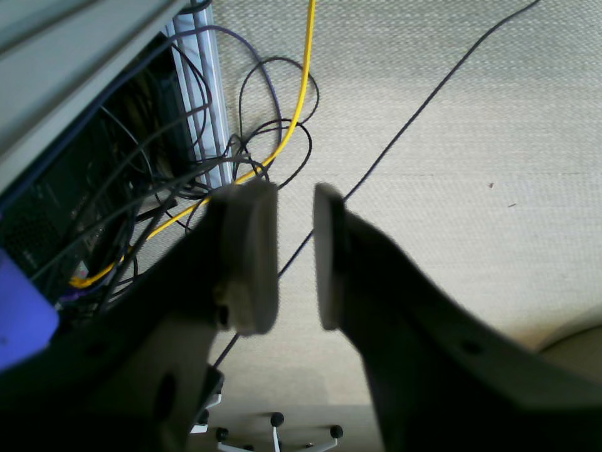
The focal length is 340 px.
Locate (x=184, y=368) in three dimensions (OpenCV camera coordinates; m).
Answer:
(-0.026, 0.031, 0.075)

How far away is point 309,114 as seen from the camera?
23.83 inches

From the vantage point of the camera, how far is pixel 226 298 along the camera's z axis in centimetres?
9.6

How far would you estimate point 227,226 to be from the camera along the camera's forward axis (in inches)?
3.64

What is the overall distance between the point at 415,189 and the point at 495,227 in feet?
0.77

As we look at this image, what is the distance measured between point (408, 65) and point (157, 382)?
60.9 centimetres

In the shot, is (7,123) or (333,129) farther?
(333,129)

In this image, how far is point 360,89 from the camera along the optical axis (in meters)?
0.58

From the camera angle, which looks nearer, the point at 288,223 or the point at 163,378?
the point at 163,378

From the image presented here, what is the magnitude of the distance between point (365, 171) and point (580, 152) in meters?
0.42

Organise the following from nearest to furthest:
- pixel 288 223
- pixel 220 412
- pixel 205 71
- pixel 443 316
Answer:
pixel 443 316, pixel 205 71, pixel 288 223, pixel 220 412

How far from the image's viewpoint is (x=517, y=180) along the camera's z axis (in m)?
0.72

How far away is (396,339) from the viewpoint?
0.229ft

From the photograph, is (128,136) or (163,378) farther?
(128,136)

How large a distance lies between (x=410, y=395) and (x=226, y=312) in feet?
0.17

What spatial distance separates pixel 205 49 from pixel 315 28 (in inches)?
6.54

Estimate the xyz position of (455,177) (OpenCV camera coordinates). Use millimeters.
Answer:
(313, -98, 711)

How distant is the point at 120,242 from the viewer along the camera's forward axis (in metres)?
0.56

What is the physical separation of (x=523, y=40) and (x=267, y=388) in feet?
4.27

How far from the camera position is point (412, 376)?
0.07 meters

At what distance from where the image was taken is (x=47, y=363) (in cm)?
5.2

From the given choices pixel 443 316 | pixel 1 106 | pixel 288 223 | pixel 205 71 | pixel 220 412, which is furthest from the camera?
pixel 220 412

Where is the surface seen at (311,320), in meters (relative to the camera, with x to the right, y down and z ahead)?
(0.032, 0.284, 1.037)
